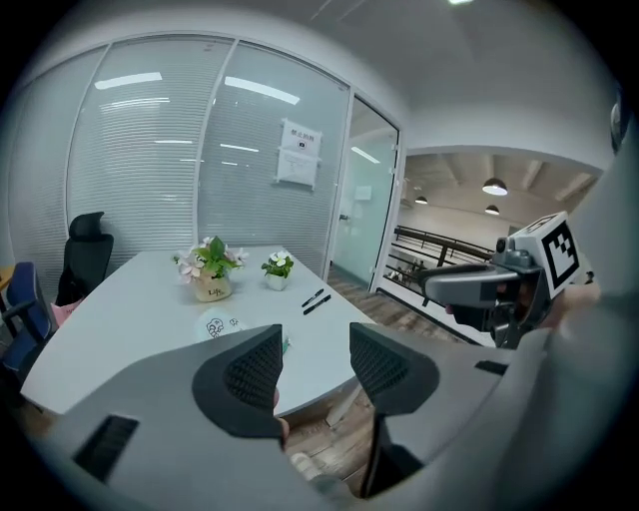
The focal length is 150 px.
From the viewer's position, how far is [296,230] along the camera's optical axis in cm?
123.1

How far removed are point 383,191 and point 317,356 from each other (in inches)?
84.17

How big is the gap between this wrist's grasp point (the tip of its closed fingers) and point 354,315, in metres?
0.40

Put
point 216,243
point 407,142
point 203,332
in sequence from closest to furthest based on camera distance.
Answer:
point 203,332 → point 216,243 → point 407,142

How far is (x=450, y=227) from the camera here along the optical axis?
338.3cm

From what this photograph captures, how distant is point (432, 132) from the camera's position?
141.6 cm

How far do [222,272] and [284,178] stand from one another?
0.88 meters

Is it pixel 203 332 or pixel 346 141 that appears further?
pixel 346 141

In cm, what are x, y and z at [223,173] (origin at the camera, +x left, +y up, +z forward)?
(61.9, 51.7, 80.9)

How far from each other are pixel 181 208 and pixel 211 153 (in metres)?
0.39

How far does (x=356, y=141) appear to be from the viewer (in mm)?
2009

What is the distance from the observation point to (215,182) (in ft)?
2.62

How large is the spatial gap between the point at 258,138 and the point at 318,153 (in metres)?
0.48

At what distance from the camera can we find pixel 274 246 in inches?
45.03

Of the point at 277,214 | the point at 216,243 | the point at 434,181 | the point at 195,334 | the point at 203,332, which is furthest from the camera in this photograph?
the point at 434,181

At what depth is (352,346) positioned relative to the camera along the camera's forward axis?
9.1 cm

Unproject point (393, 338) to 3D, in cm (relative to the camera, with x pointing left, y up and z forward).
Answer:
(-3.6, -4.1, 6.2)

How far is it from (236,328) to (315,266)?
118.0 centimetres

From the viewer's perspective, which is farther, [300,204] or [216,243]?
[300,204]

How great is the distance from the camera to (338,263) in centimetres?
270.7

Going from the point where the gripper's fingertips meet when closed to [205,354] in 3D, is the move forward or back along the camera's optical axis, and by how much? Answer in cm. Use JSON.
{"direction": "back", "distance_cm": 6.3}

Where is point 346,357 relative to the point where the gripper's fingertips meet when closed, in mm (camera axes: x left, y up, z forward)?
(-57, -192, 197)

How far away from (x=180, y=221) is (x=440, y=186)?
5.33 meters

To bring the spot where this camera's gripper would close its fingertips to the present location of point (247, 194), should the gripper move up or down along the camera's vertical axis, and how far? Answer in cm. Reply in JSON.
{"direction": "up", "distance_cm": 45.9}

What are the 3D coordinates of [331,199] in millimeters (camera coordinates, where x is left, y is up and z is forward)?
(-118, 496, 1333)

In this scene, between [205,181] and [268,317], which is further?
[205,181]

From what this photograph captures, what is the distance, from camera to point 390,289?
221.2cm
